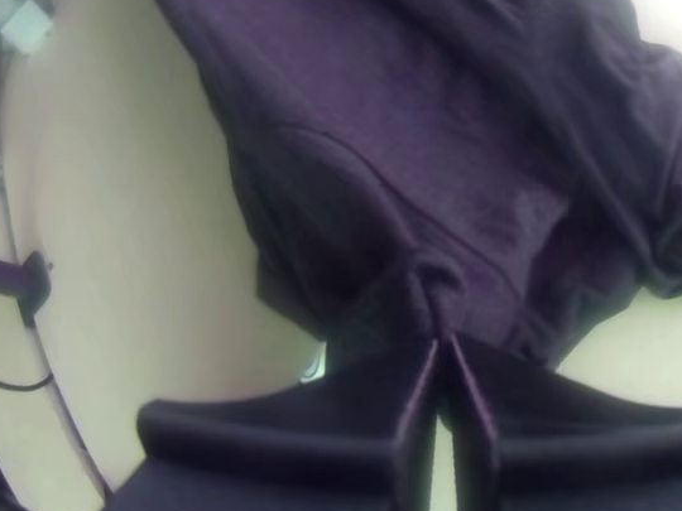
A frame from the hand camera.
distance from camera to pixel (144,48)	34.1 centimeters
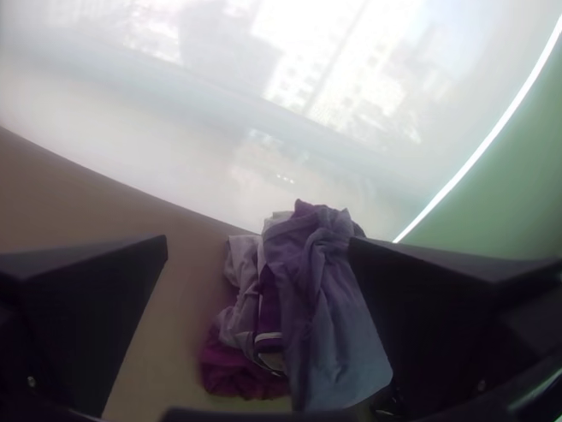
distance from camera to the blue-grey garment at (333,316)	36.3 centimeters
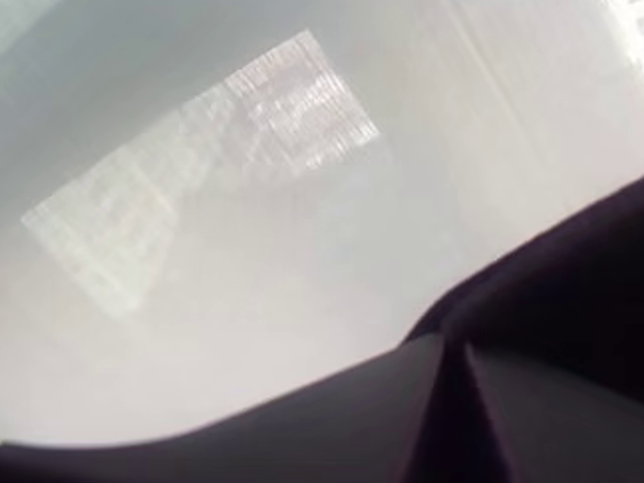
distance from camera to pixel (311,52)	38.4 centimeters
